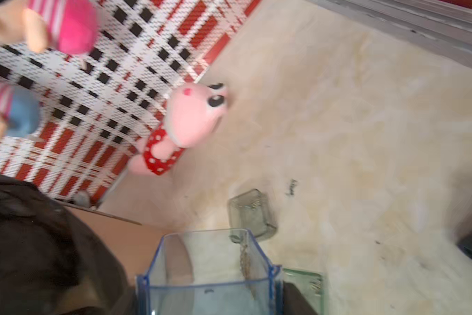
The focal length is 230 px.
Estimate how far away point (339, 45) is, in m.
0.326
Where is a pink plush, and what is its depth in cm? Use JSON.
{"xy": [195, 103], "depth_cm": 36.5}
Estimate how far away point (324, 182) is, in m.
0.286
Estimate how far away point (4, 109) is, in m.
0.333
